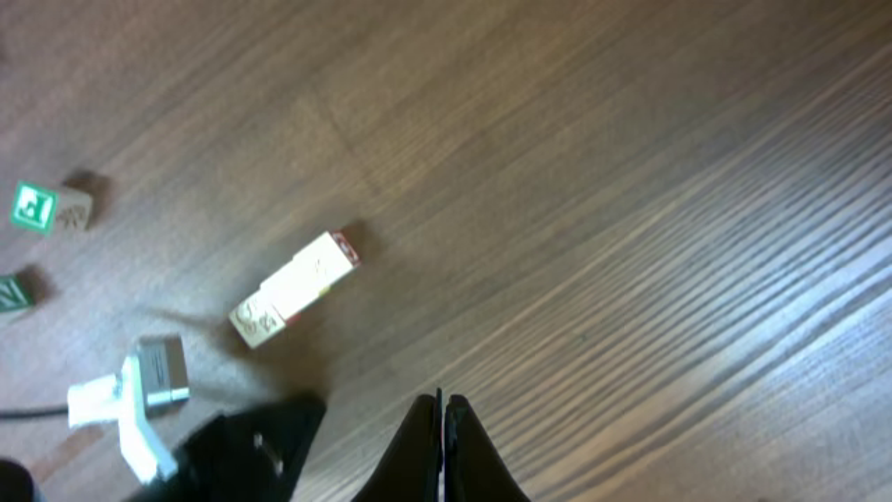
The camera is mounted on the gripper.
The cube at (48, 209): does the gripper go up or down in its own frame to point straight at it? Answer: down
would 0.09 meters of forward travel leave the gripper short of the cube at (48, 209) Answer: yes
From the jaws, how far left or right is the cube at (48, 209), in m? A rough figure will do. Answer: left by 0.27
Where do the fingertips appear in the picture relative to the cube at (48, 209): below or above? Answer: below
